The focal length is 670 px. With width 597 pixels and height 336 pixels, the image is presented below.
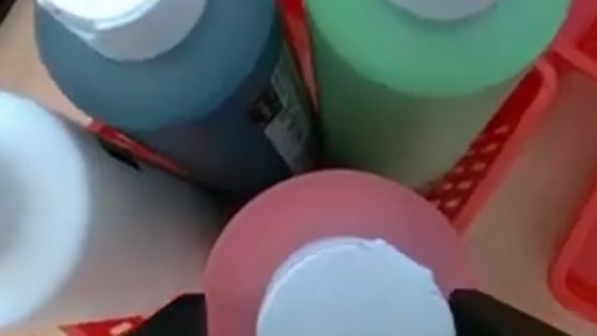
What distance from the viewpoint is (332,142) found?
192mm

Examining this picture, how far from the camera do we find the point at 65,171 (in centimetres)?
12.2

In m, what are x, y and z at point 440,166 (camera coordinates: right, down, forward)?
(0.039, 0.000, 0.187)

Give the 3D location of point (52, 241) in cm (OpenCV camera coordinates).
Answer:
(-4.5, 1.4, 12.1)

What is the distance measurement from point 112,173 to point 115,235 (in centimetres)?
1.3

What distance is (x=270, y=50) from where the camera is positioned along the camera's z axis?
0.127m

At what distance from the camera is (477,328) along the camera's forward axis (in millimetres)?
93

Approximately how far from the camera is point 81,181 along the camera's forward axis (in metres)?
0.123

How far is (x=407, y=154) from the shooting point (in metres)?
0.166

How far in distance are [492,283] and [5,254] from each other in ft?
0.583

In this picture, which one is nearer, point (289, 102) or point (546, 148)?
point (289, 102)

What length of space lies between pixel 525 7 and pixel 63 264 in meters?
0.093

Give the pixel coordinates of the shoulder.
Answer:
[224,303]

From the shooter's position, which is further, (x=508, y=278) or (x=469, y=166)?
(x=508, y=278)

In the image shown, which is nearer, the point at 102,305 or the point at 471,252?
the point at 102,305

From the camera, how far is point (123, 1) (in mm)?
104

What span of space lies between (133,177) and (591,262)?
169 millimetres

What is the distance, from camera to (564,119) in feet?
0.814
